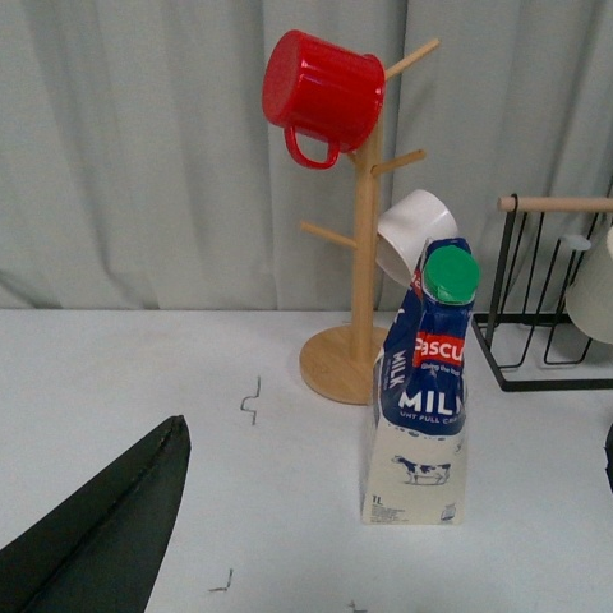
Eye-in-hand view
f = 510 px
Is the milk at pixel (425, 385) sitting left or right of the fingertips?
right
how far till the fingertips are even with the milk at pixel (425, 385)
167 mm from the fingertips.
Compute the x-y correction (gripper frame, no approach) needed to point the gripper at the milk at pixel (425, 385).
The gripper should go 42 mm right and 121 mm down.
